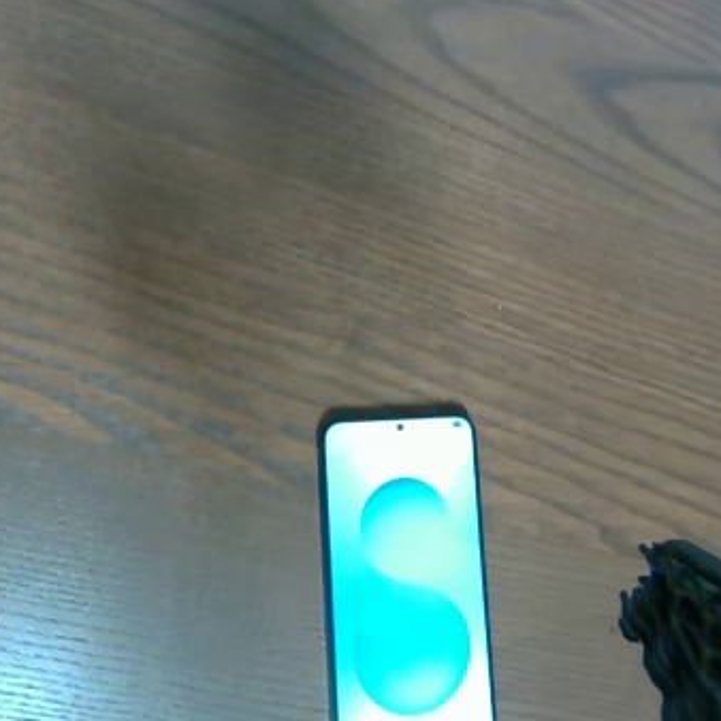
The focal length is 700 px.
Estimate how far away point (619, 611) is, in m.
0.341
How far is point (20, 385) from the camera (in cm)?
28.9
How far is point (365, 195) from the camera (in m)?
0.341
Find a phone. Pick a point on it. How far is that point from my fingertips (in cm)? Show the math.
Where the fingertips would meet: at (295, 583), depth ≈ 9.5 cm
Phone: at (408, 613), depth ≈ 30.5 cm
Forward = object depth − fingertip depth = 30.5 − 9.5 = 21.0 cm
Right of the fingertips ≈ 4.8 cm
Down from the fingertips ≈ 8.8 cm
Straight-line distance = √(forward² + right² + down²) = √(21.0² + 4.8² + 8.8²) = 23.3 cm
